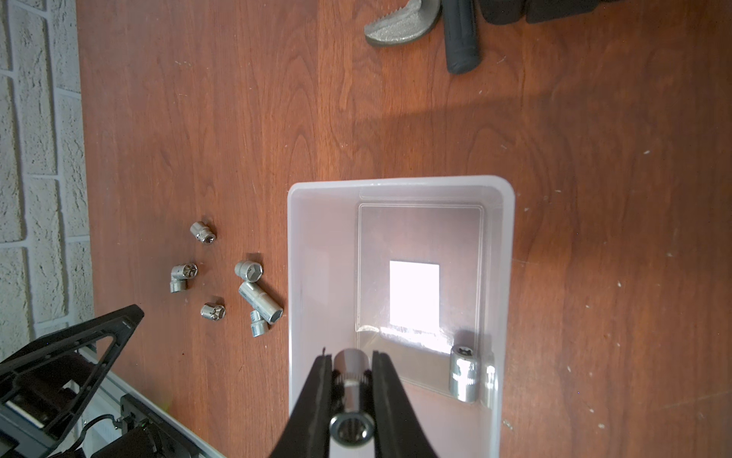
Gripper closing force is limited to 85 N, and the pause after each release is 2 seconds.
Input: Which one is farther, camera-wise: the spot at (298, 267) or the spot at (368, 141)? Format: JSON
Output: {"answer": "spot at (368, 141)"}
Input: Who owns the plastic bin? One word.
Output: Unknown
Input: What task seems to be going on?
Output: The gripper seems to be putting metal sockets into a plastic bin.
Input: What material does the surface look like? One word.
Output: Wood
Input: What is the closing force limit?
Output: The closing force limit is 85 N.
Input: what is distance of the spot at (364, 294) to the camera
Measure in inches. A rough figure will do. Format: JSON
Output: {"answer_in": 8}
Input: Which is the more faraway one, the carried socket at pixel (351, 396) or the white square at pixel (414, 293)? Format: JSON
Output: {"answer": "white square"}
